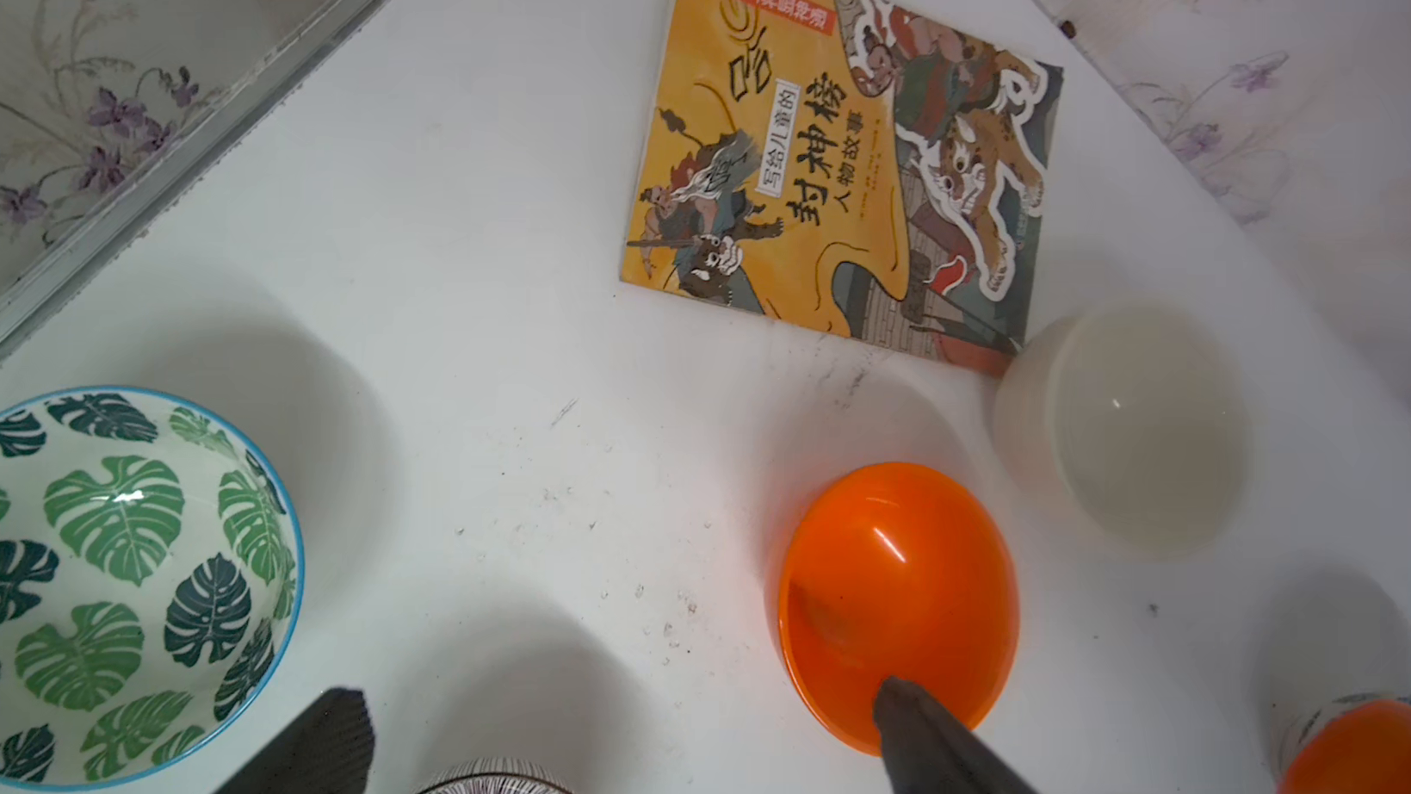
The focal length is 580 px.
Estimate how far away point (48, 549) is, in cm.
21.9
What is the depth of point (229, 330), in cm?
25.6
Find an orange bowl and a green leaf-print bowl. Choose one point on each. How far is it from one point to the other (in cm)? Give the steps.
Orange bowl: pixel (897, 579), depth ≈ 27.7 cm
Green leaf-print bowl: pixel (88, 597), depth ≈ 22.5 cm
Gap in the image plane ≈ 33.8 cm
Depth gap = 27.7 − 22.5 = 5.2 cm
Distance = √(gap in the image plane² + depth gap²) = √(33.8² + 5.2²) = 34.2 cm
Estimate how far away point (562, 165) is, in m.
0.29
